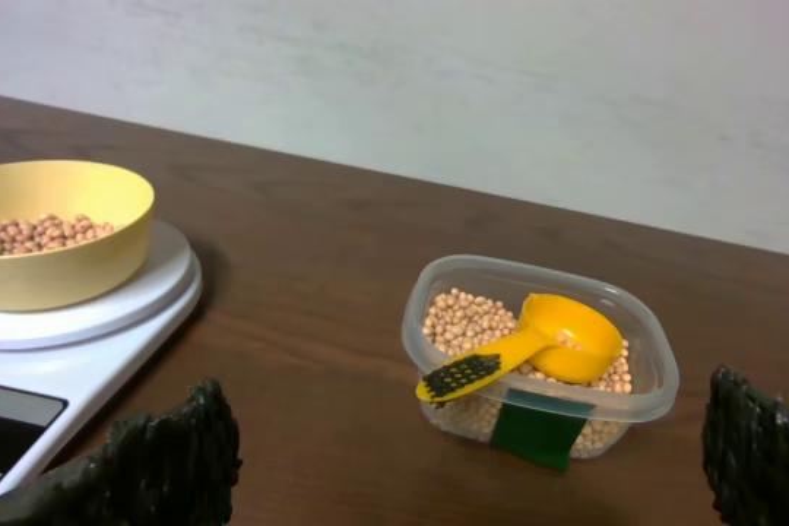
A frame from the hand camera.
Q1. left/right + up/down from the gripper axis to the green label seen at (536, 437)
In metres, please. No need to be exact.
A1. The gripper should go 0.04 metres to the right and 0.13 metres down.

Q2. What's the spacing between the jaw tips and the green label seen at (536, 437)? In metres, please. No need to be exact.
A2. Something like 0.19 metres.

